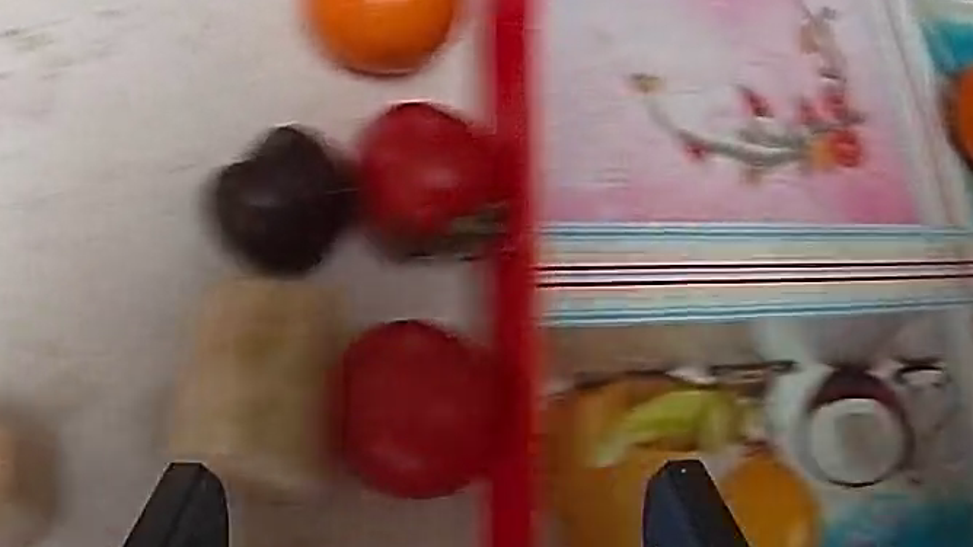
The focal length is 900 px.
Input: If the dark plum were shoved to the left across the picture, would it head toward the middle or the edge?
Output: The edge.
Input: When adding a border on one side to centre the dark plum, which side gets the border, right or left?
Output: Left.
